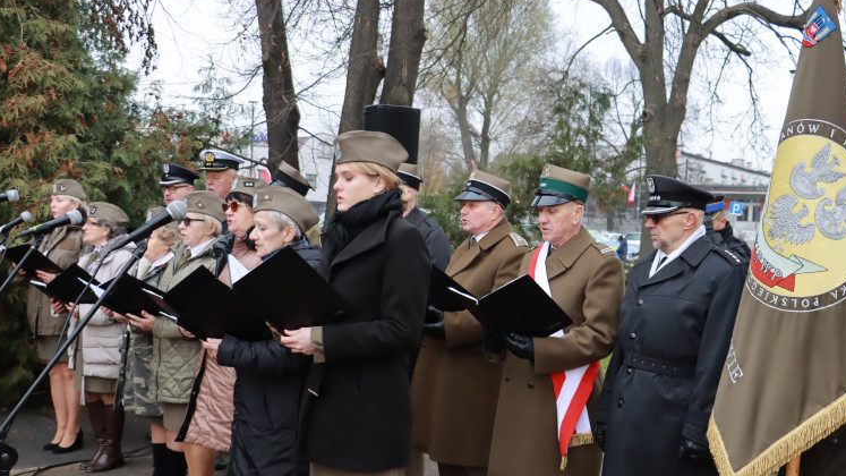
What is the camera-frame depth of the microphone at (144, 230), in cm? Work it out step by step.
Edges: (101, 256), (186, 203)
Actual size across the view ≈ 36.6 cm
Size in pixels = √((186 - 101)² + (256 - 203)²) = 100 px
Focal length ≈ 920 px
Depth = focal length × actual size / size in pixels = 920 × 36.6 / 100 = 336.7 cm
